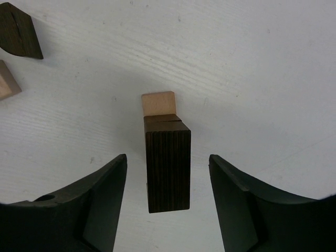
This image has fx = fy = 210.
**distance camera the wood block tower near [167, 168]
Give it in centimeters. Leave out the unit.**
14

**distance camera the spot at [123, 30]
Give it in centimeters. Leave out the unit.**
18

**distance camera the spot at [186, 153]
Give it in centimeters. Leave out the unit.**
14

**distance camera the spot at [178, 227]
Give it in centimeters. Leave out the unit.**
24

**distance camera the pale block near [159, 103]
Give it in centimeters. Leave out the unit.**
18

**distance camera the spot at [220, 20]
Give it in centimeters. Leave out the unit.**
19

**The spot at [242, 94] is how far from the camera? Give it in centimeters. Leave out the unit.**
21

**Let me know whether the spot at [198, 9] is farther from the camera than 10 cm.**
Yes

